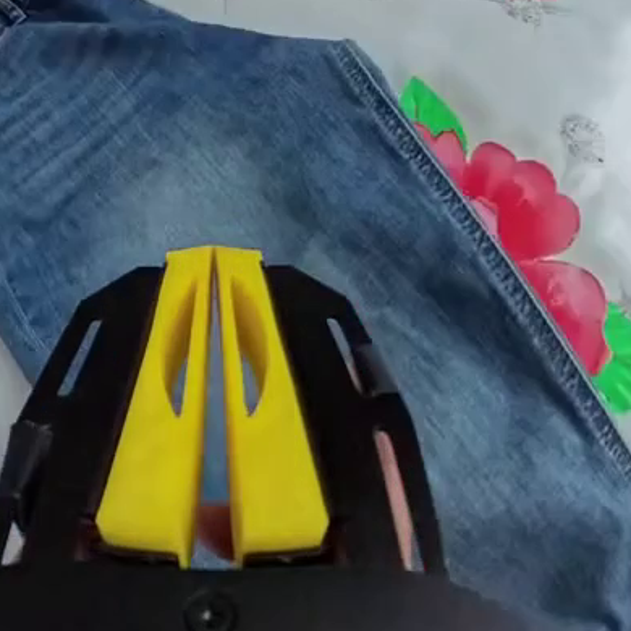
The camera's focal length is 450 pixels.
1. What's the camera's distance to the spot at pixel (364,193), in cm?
25.4 cm
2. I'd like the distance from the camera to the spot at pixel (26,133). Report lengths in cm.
29.2 cm
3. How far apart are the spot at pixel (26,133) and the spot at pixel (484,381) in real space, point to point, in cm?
37.3 cm
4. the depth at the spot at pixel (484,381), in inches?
9.9 in
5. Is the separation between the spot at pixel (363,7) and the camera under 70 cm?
yes
